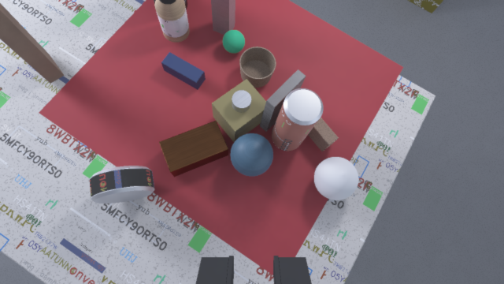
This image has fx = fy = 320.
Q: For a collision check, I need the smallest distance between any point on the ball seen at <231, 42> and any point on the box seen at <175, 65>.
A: 6.2 cm
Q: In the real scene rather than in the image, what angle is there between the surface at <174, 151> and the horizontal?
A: 0°
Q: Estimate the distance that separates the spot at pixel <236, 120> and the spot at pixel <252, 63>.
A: 14.6 cm
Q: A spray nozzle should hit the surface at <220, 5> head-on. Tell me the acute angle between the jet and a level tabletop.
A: 0°
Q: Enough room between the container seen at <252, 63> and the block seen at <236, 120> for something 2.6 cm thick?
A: No
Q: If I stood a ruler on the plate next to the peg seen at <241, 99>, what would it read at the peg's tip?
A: 1.8 cm
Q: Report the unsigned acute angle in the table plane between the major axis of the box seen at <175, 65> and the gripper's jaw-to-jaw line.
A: 30°
